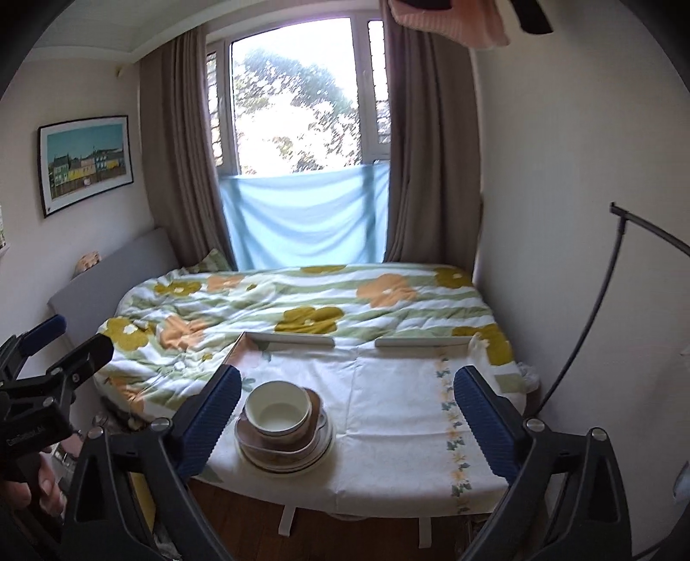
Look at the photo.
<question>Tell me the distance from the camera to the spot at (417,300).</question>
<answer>about 1.170 m</answer>
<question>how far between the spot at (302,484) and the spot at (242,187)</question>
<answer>about 1.734 m</answer>
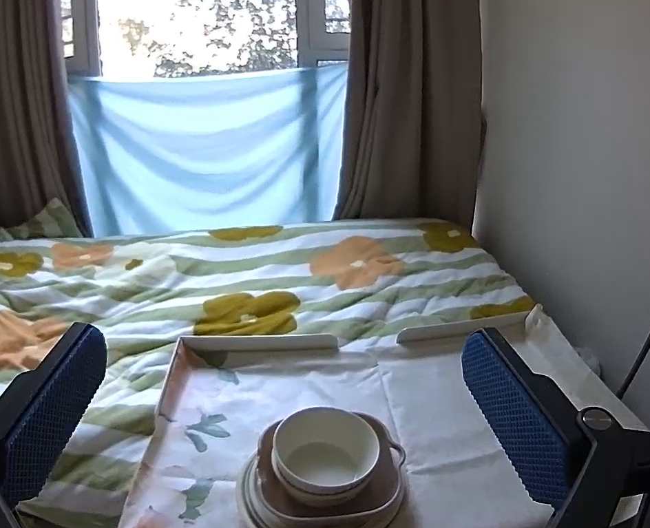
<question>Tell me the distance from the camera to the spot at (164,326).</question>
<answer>about 1.020 m</answer>
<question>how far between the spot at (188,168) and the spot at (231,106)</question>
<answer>about 0.315 m</answer>
